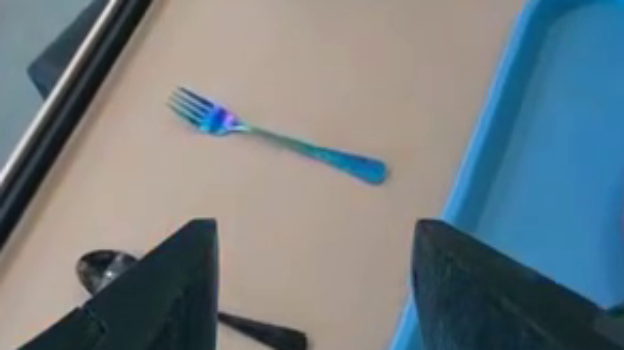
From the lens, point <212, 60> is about 22.9 in away.
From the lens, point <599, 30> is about 20.8 in away.
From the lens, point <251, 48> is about 22.8 in away.
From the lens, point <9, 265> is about 20.7 in away.
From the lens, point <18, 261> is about 20.8 in away.
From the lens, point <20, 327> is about 19.8 in away.
